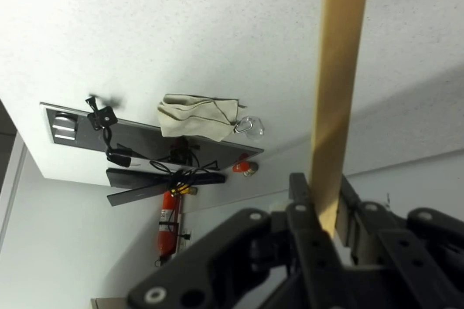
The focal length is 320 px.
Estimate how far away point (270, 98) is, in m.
0.552
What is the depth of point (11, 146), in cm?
363.1
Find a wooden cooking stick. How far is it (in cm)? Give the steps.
Location: (335, 104)
Edge pixels: (314, 113), (349, 117)
Span in the image = √((349 - 314)² + (117 - 113)²) = 35 px
Real span ≈ 1.4 cm
Distance = focal length · real span / span in the image = 320 · 1.4 / 35 = 12.8 cm
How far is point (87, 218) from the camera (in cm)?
158.4
